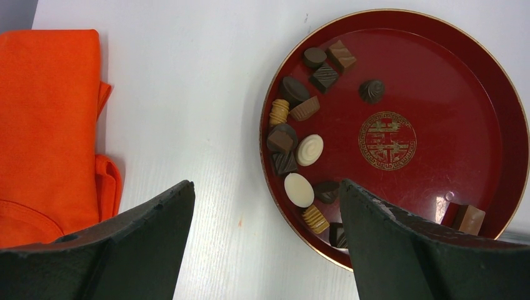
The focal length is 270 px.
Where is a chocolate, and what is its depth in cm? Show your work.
Position in the image: (324, 77)
Edge pixels: (315, 87), (332, 69)
Apparent size = sqrt((332 - 315)**2 + (87 - 69)**2) = 25 px
Real size ~ 2.8 cm
Distance = focal length * real size / apparent size = 270 * 2.8 / 25 = 30.2 cm
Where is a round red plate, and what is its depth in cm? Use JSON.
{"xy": [455, 159], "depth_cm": 31.8}
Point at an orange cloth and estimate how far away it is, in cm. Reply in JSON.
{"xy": [59, 180], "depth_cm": 28.6}
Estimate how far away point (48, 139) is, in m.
0.289
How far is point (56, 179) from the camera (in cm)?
28.6
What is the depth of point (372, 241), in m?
0.099
